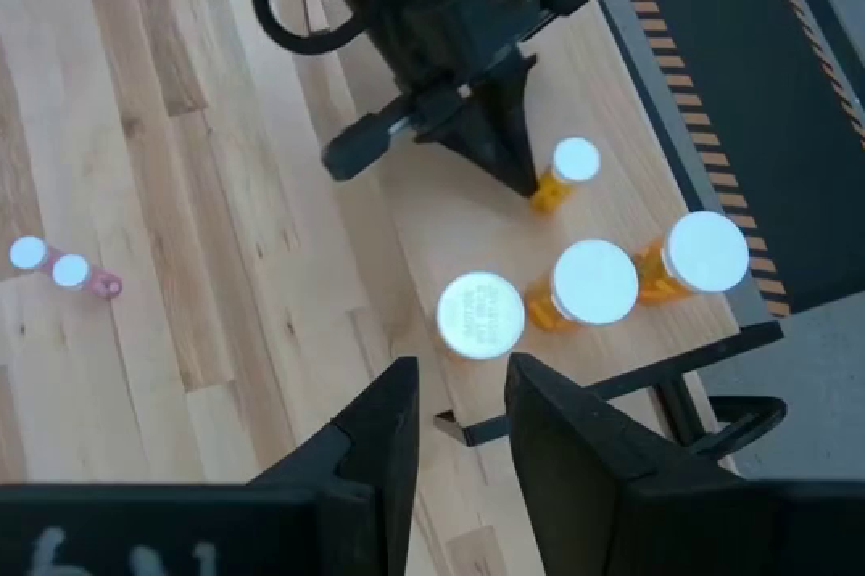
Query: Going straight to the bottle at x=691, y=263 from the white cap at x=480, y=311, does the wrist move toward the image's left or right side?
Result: right
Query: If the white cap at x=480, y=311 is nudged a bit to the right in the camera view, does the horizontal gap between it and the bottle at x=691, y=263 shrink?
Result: yes
